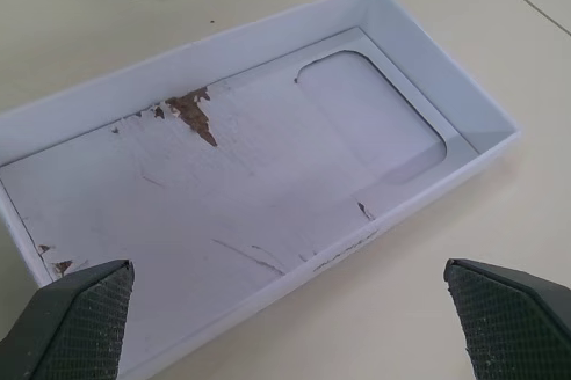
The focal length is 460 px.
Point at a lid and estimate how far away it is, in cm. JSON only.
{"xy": [232, 187], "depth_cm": 21.0}
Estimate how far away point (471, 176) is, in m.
0.233
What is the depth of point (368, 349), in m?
0.180
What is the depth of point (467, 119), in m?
0.237
